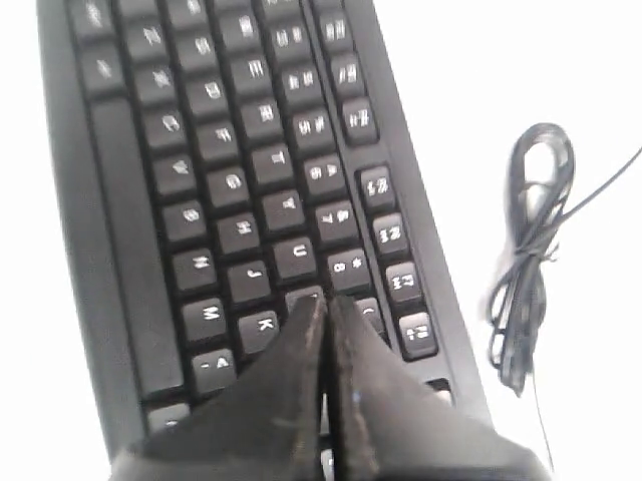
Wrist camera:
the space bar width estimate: 0.6 in
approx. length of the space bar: 4.4 in
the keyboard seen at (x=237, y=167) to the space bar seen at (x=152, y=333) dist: 2.7 in
